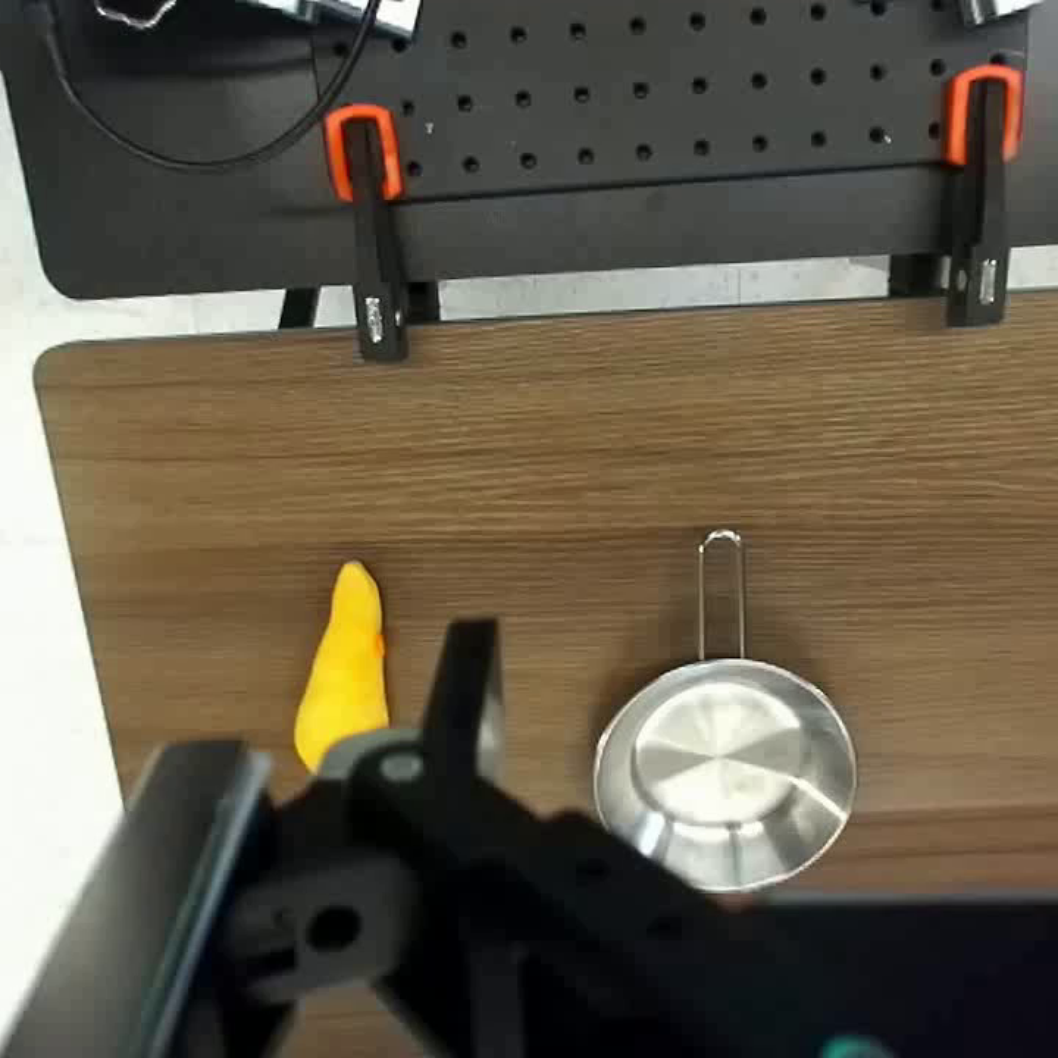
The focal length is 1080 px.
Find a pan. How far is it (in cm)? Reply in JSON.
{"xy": [726, 770], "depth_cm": 58.5}
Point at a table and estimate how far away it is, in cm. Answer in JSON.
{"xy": [584, 457], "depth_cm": 53.4}
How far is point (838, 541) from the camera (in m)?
0.549
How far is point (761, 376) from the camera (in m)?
0.519
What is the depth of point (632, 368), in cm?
51.9
